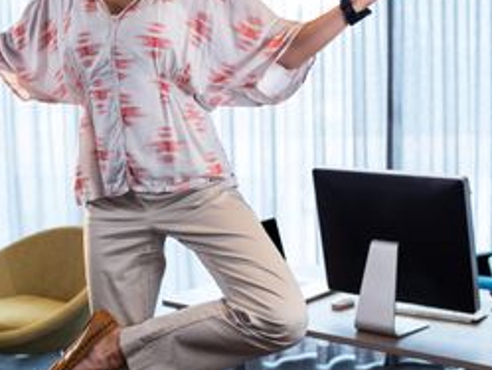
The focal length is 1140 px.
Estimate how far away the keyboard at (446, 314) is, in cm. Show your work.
Endpoints: (395, 310), (485, 318)
Physical span ≈ 29.8 cm
Span in the image = √((485 − 395)² + (318 − 310)²) = 90 px
Distance from the camera = focal length × physical span / span in the image = 1140 × 29.8 / 90 = 377.5 cm
